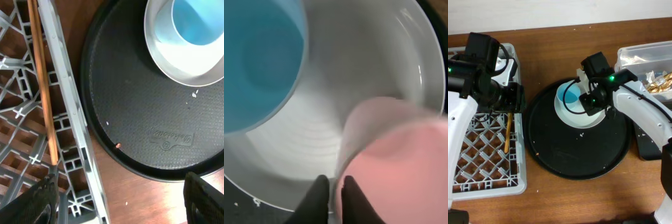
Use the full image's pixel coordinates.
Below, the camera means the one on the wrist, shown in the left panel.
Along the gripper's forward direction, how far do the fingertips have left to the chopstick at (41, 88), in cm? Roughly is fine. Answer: around 19 cm
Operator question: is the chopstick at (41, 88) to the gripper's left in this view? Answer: yes
